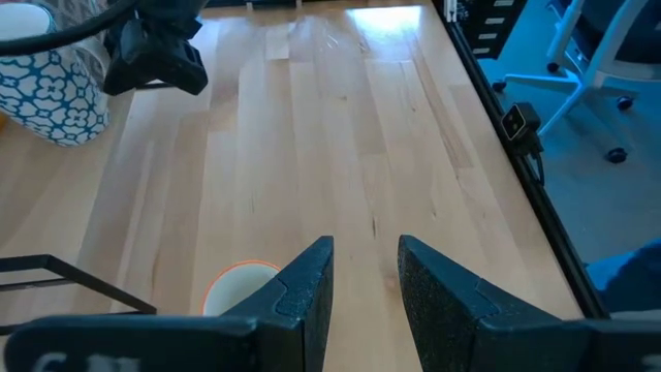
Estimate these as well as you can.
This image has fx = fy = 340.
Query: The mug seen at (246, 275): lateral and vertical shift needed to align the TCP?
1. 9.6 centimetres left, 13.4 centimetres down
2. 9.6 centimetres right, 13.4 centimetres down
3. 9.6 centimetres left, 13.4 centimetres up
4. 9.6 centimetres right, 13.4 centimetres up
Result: 1
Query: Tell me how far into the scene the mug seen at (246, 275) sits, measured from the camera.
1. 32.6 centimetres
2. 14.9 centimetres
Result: 1
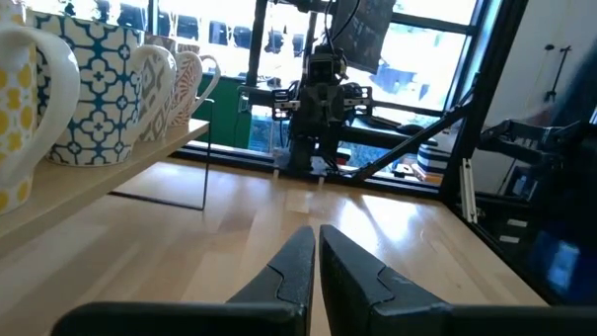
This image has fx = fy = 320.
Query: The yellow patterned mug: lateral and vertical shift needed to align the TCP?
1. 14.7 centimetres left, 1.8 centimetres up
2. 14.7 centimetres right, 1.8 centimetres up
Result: 1
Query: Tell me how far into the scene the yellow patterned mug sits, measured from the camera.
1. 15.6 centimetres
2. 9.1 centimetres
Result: 1
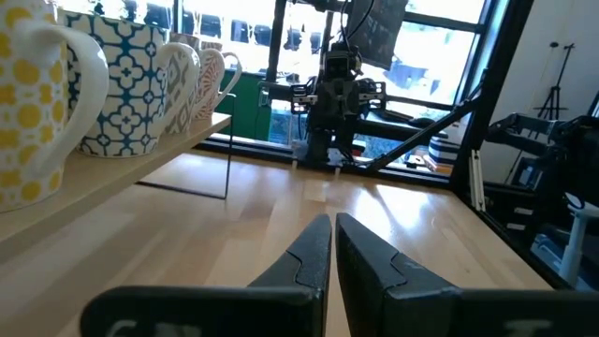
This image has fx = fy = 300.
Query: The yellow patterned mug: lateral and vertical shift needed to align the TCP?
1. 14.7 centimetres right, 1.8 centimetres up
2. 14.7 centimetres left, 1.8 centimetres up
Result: 2
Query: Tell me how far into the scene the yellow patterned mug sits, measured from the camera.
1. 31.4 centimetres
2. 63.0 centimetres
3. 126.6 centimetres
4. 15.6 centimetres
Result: 4
